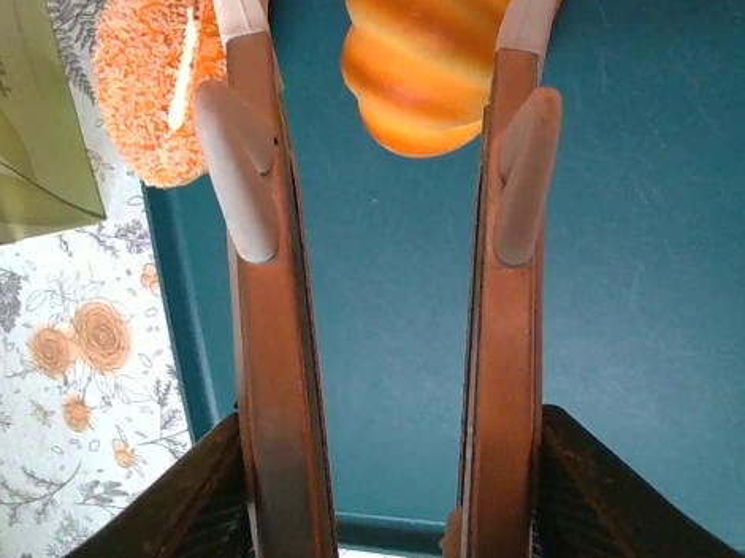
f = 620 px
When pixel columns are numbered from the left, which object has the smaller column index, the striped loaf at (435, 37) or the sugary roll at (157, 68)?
The sugary roll

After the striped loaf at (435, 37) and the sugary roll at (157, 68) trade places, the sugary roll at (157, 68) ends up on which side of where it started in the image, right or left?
Right

